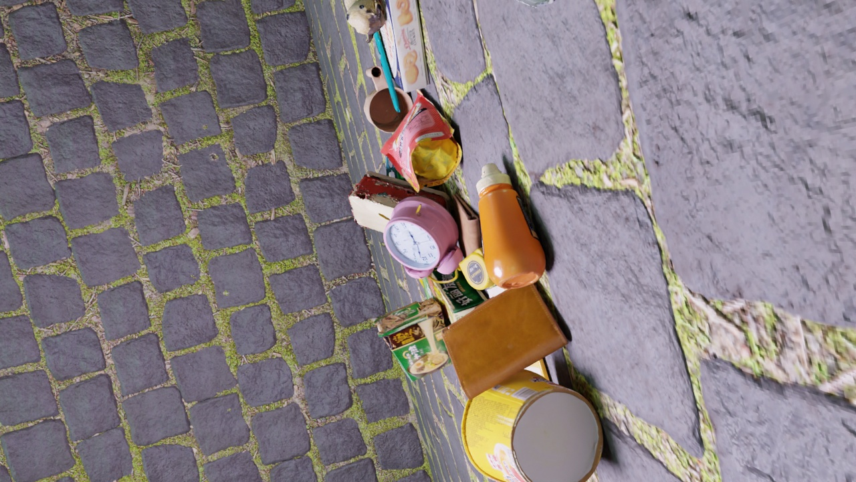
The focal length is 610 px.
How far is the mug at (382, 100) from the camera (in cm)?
116.0
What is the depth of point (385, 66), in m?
1.014
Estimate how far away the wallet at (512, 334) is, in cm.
72.1
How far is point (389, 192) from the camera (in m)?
1.023
